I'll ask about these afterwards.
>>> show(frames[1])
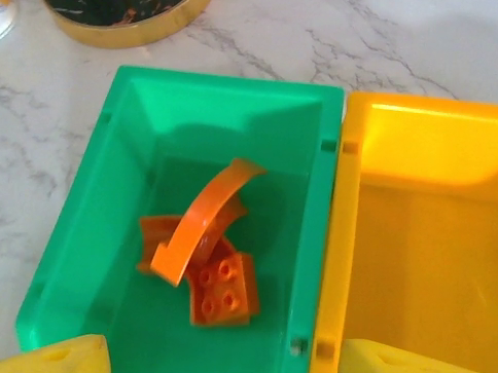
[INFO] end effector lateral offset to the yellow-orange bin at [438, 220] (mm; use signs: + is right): 128
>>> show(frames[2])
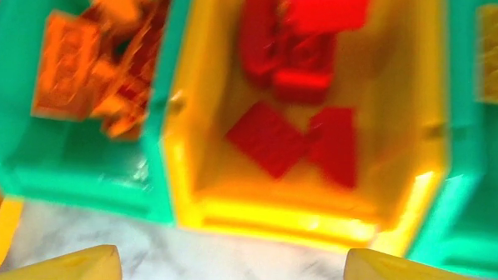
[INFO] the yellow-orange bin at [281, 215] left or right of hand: right
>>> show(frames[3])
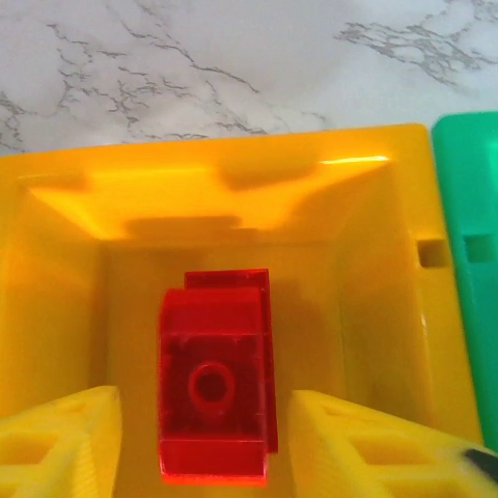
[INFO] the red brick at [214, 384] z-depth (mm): 123
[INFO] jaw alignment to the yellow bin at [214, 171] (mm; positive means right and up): (2, 46)
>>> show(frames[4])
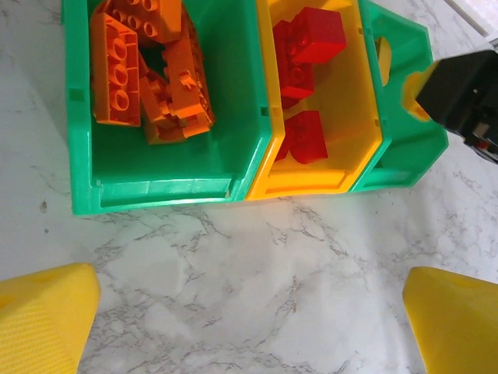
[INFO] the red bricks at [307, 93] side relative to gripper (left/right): right
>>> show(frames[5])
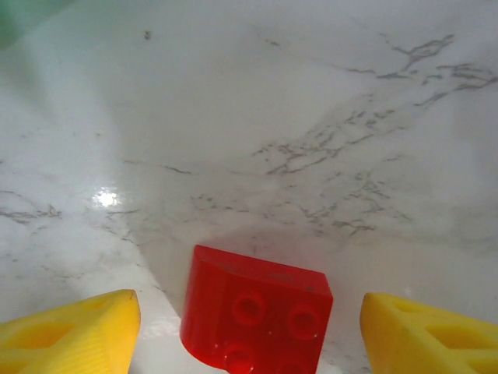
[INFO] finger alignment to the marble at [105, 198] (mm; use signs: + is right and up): (-55, 21)
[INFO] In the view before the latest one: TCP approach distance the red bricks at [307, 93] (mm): 218
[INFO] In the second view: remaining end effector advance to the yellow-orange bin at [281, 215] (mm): 69
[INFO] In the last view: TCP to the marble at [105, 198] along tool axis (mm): 32
